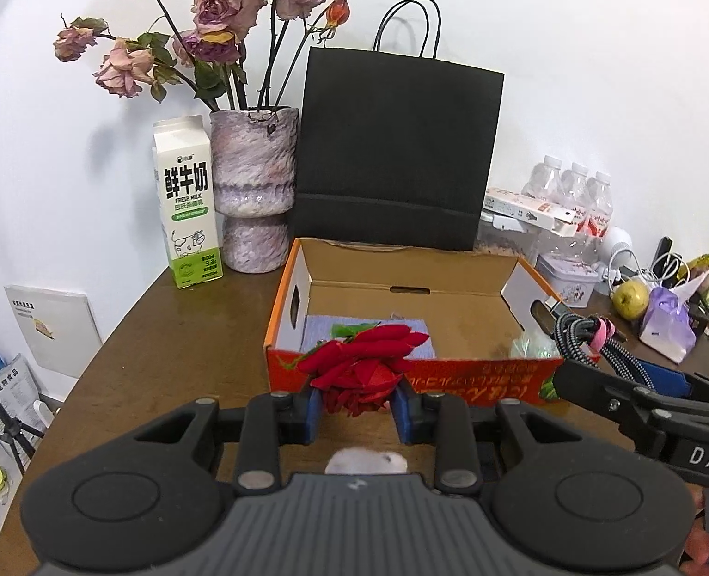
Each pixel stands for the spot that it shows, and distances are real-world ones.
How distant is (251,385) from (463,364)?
7.81 inches

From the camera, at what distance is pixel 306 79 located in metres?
0.37

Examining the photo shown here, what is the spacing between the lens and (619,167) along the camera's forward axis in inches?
19.63

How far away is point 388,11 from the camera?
15.31 inches

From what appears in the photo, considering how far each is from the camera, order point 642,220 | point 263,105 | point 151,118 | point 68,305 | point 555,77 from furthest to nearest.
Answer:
point 68,305
point 642,220
point 151,118
point 555,77
point 263,105

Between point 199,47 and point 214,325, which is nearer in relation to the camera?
point 199,47

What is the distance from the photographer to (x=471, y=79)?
1.171 ft

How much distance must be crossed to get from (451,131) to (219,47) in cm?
29.4

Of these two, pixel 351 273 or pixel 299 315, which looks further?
pixel 351 273

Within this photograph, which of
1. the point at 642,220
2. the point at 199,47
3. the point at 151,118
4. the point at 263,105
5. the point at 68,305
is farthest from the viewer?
the point at 68,305

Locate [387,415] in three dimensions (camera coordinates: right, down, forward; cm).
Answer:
(2.9, 11.5, 29.8)

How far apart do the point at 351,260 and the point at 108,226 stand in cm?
52.9

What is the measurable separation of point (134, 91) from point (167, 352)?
29.8cm

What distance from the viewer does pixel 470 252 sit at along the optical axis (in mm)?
467

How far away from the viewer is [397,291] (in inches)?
19.24

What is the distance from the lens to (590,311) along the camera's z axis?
0.49 m

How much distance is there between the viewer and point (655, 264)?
0.58 m

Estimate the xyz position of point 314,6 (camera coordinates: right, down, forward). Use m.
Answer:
(-0.043, -0.304, 0.278)

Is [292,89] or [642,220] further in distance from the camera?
[642,220]

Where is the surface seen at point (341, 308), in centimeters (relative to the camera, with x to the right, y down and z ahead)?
(-1.6, 2.6, 44.4)

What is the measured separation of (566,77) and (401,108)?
0.34 meters

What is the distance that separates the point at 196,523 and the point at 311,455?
23.4cm

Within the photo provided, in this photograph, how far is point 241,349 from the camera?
35.9 centimetres
